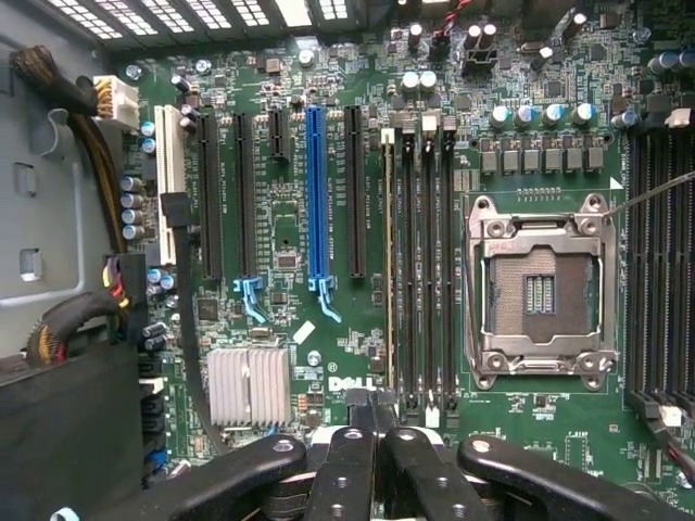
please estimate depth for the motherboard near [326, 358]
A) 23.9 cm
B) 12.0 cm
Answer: A
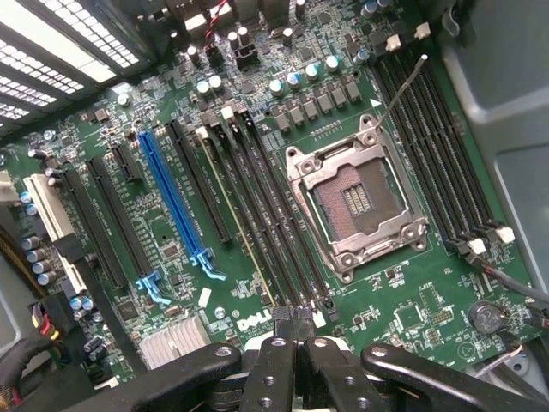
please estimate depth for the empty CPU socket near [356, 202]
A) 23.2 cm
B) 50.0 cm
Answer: A
